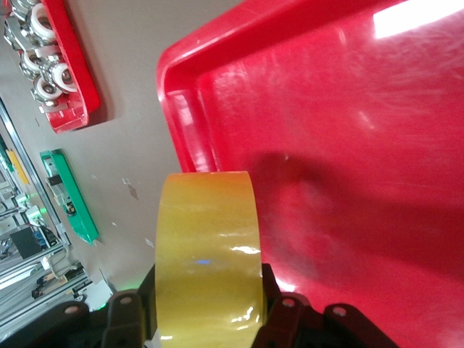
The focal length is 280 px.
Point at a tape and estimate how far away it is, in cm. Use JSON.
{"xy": [206, 254], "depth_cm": 12.3}
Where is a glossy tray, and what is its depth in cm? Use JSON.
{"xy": [348, 145], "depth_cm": 17.3}
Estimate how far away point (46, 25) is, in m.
0.404
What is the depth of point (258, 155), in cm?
23.4
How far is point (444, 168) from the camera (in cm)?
14.0
